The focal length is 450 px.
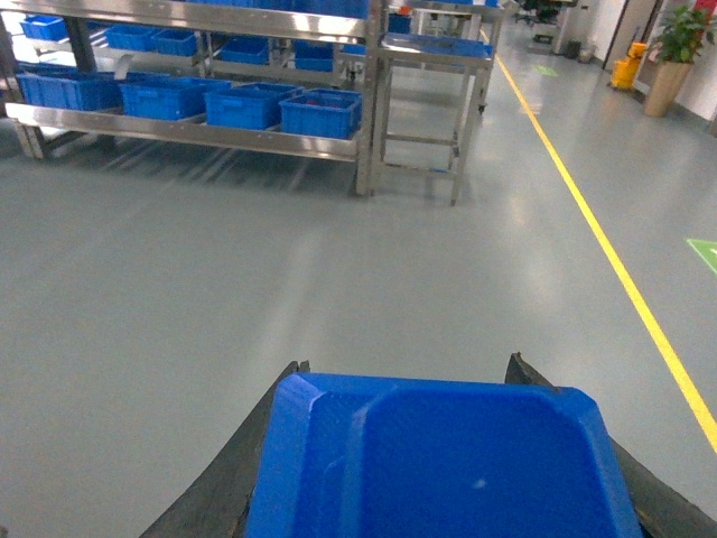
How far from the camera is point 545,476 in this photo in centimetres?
6.1

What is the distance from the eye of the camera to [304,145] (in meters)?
2.296

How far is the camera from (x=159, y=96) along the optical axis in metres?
2.325

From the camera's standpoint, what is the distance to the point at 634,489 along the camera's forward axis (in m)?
0.064

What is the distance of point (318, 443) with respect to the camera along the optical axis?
6.1 centimetres

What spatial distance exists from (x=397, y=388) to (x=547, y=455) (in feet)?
0.074

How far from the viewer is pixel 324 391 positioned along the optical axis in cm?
6.6

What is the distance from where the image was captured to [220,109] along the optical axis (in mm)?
2302

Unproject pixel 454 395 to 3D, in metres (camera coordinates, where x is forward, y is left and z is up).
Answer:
(0.063, -0.012, -0.016)

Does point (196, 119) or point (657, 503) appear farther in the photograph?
point (196, 119)

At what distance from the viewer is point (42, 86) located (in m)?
2.303

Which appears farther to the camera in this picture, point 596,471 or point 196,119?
point 196,119

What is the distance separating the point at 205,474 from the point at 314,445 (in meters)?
0.020

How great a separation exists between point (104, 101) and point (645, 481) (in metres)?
2.943

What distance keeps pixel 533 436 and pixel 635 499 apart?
17mm

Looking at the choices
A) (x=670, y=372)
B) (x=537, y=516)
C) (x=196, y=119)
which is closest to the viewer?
(x=537, y=516)

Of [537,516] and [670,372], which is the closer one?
[537,516]

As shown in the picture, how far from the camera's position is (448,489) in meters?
0.061

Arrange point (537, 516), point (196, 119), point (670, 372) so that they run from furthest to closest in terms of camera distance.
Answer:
1. point (196, 119)
2. point (670, 372)
3. point (537, 516)

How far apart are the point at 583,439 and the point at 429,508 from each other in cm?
2.3

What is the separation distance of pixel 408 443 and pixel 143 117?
2.740m

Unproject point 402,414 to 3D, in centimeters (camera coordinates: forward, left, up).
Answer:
(6.3, -0.5, -1.9)

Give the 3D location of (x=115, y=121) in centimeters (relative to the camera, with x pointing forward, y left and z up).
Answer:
(234.6, 131.9, 82.4)
